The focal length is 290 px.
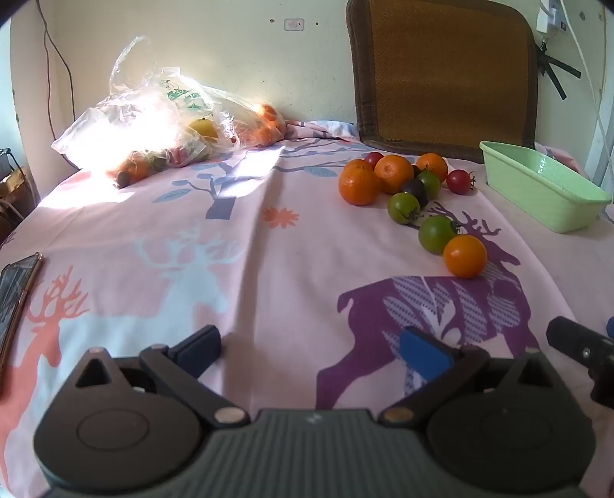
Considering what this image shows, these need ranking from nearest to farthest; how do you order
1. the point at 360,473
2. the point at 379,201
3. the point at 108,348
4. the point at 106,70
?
the point at 360,473, the point at 108,348, the point at 379,201, the point at 106,70

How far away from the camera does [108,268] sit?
18.9 cm

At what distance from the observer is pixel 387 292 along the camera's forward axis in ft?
0.57

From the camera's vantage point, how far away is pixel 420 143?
422 mm

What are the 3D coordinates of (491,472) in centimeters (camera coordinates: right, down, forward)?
(3.4, 4.0, 3.6)

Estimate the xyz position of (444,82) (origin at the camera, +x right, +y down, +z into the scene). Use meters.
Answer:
(0.231, -0.322, 0.394)

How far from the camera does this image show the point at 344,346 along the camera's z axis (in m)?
0.15

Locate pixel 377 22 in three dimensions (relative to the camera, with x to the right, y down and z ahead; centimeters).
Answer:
(10.5, -39.9, 33.9)

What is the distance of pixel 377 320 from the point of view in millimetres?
158

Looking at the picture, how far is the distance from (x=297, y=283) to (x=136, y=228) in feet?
0.56

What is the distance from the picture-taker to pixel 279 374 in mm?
134

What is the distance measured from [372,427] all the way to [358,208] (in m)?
0.22

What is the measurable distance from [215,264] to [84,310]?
0.11m

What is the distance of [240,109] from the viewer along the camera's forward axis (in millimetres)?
390

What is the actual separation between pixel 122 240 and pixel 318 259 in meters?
0.18

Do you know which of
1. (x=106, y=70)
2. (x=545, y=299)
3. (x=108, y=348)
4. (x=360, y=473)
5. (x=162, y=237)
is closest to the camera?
(x=360, y=473)

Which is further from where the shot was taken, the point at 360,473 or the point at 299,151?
the point at 299,151

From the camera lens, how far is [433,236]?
0.635 ft

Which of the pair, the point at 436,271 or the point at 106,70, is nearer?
the point at 436,271

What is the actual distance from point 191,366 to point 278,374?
45mm

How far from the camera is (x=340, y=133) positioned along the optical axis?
44.9 cm

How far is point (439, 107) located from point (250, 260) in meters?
0.45

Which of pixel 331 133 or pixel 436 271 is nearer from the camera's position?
pixel 436 271
